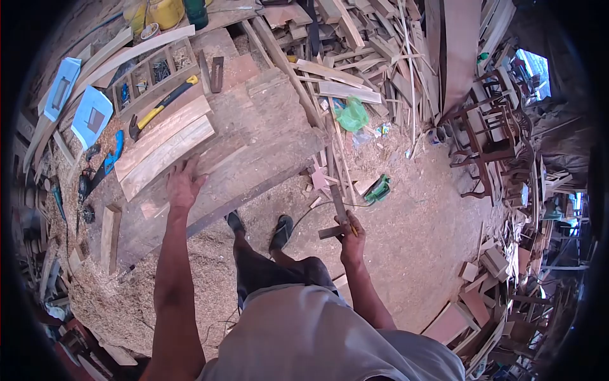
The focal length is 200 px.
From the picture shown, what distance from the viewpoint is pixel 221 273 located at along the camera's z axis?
125.0 centimetres

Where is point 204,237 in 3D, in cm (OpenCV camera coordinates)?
(-73.1, 32.2, 121.7)

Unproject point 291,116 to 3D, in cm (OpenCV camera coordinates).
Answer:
(-5.4, -25.9, 63.7)

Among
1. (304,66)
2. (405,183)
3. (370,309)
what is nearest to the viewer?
(370,309)

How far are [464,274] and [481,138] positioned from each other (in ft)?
5.53

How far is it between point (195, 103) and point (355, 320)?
2.343ft

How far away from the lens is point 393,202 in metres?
1.62

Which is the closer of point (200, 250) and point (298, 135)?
point (298, 135)

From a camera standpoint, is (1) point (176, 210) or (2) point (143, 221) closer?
(1) point (176, 210)

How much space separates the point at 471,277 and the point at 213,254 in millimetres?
2916

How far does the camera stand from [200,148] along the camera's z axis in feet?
1.86

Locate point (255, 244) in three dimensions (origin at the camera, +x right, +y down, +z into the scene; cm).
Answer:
(-38.3, 38.7, 136.4)

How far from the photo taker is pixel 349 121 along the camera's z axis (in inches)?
48.09

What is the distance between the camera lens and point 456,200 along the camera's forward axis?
1796 millimetres

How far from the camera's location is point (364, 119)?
125.5 centimetres

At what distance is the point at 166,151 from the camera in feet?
1.60

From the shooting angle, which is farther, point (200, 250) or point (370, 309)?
point (200, 250)

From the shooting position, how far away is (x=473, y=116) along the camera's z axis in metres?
1.32

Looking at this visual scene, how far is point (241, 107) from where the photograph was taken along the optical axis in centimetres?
59.6

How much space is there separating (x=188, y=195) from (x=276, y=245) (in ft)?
3.11

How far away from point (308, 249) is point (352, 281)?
1.00m

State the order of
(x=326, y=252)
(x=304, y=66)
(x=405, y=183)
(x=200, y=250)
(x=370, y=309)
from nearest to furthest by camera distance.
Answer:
(x=370, y=309), (x=304, y=66), (x=200, y=250), (x=326, y=252), (x=405, y=183)

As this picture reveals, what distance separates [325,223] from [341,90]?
955mm
